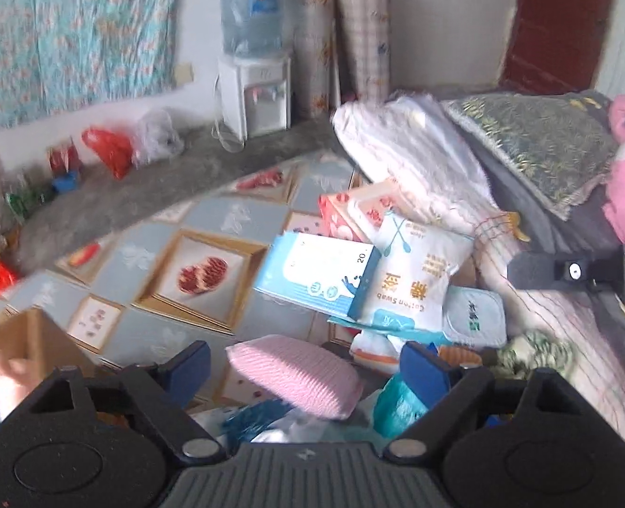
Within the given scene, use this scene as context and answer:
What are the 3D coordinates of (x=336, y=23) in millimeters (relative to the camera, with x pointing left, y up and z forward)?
(-124, 1152, 1481)

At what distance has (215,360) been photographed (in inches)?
12.82

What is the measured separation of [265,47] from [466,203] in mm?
1308

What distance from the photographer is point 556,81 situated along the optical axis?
73.16 inches

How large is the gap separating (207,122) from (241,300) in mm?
1547

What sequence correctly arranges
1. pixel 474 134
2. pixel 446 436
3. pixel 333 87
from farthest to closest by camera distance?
pixel 333 87
pixel 474 134
pixel 446 436

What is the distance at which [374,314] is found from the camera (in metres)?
0.307

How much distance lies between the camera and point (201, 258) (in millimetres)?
414

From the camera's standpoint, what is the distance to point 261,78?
138.8 centimetres

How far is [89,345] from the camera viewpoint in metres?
0.323

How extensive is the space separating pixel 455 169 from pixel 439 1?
196.1 cm

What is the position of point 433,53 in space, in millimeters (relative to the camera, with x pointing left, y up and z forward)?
(-780, 1297, 1907)

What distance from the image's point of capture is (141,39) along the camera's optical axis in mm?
1199

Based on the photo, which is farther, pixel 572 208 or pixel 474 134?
pixel 474 134

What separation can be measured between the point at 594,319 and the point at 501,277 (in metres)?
0.129

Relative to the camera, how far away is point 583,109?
24.23 inches

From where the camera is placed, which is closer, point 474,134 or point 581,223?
point 581,223

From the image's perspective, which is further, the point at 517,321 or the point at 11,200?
the point at 11,200

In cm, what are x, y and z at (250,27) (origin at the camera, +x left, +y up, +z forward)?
(25.1, 94.1, 122.4)

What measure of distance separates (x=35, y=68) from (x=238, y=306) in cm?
153.6

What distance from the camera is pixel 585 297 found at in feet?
1.023

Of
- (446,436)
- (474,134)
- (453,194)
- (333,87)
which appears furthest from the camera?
(333,87)

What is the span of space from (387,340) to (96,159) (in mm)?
1679
